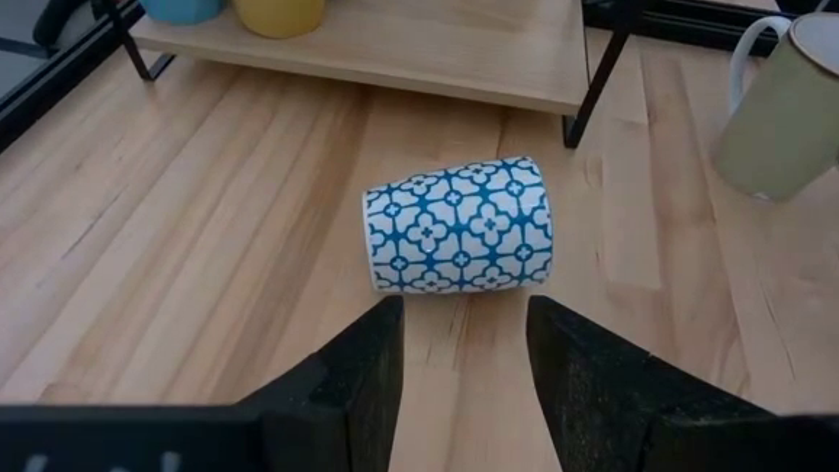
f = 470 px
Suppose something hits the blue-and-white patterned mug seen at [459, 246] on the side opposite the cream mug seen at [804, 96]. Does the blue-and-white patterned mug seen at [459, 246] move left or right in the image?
Right

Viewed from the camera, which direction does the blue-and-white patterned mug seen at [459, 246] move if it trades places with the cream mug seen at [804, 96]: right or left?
Right

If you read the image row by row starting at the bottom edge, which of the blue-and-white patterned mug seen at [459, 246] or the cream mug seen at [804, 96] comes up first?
The blue-and-white patterned mug

